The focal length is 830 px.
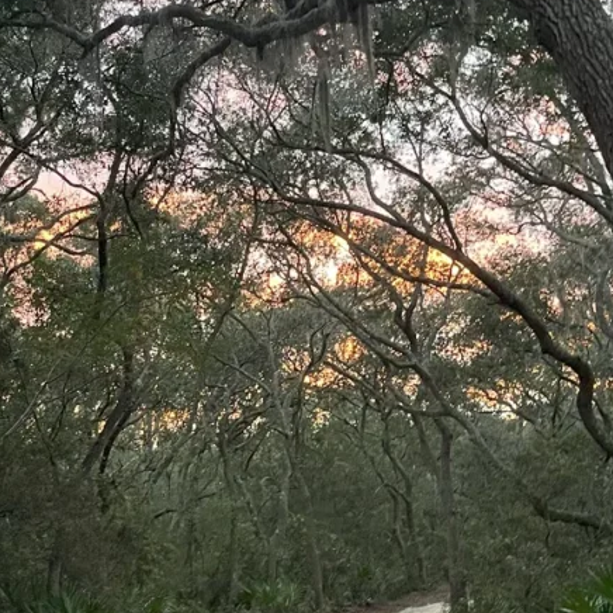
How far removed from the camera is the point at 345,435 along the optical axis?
2554cm

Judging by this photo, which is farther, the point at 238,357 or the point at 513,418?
the point at 513,418

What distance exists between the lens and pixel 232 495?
1894cm

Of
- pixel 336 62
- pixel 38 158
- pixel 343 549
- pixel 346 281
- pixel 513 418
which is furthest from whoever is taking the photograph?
pixel 513 418

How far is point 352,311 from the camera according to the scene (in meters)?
17.6

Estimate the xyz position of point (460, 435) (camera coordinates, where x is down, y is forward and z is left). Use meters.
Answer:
(4.08, 26.43, -4.87)

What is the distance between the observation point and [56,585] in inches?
374

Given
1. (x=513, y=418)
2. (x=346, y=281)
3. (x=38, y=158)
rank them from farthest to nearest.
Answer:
(x=513, y=418)
(x=346, y=281)
(x=38, y=158)

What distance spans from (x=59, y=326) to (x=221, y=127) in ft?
14.2

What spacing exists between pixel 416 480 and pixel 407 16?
2173cm

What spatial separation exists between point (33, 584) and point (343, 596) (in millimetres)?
11565

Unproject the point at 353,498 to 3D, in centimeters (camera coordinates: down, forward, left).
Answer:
(549, 2367, -134)

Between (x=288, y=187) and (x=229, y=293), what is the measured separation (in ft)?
6.18

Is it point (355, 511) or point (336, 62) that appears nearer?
point (336, 62)

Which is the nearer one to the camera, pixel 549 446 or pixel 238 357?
pixel 549 446

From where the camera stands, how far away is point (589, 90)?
16.0ft

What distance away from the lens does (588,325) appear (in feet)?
61.9

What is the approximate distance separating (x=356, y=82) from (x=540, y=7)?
675 cm

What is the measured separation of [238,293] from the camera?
1394 centimetres

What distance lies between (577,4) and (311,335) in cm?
1456

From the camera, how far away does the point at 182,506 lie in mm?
18746

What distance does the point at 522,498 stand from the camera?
1074 centimetres

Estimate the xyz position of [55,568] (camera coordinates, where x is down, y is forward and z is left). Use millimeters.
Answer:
(3064, 9513, 2932)
